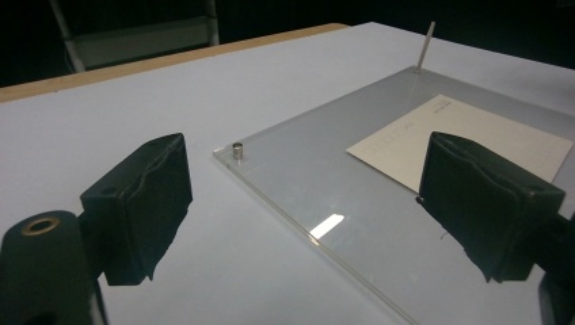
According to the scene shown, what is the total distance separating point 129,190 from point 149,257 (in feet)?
0.06

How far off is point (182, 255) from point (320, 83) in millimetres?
279

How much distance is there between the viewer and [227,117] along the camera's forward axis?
0.974 ft

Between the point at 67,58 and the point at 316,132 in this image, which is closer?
the point at 316,132

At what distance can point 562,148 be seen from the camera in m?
0.28

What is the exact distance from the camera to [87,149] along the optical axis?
24.2cm

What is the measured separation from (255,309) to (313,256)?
4.4 centimetres

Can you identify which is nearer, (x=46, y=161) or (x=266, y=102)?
(x=46, y=161)

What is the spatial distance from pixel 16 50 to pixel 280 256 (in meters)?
1.89

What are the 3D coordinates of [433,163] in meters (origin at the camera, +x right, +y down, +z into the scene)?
(0.045, 0.000, 0.091)

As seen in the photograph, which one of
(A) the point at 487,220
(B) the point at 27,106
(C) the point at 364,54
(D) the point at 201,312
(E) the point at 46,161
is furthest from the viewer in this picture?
(C) the point at 364,54

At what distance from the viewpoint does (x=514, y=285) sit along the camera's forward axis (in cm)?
16.2

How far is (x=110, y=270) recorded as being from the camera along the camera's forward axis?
0.07 metres

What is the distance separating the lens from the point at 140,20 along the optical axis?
5.431ft

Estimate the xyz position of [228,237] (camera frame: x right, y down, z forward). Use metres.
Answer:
(-0.036, 0.046, 0.180)

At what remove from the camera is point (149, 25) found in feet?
5.38

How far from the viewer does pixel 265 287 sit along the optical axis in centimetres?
15.5

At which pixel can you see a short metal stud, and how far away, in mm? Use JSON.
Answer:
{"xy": [238, 150], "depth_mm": 239}
